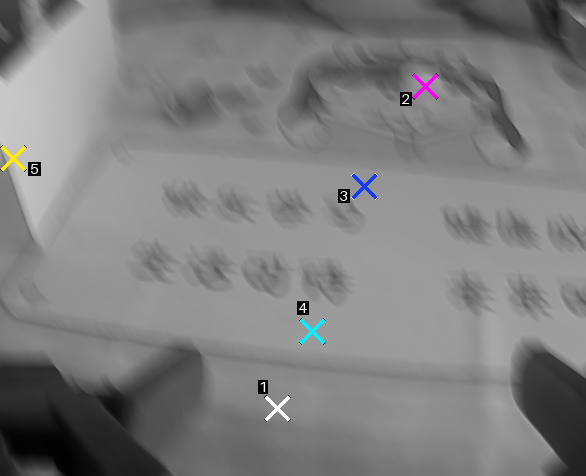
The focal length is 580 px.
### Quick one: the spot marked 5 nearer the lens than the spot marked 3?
yes

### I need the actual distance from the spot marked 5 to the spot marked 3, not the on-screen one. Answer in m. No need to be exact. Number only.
0.24

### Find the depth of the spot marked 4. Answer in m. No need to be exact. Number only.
0.32

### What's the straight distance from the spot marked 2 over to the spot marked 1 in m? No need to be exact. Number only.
0.33

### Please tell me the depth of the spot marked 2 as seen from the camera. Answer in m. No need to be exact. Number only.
0.49

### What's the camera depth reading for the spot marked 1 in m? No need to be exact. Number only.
0.28

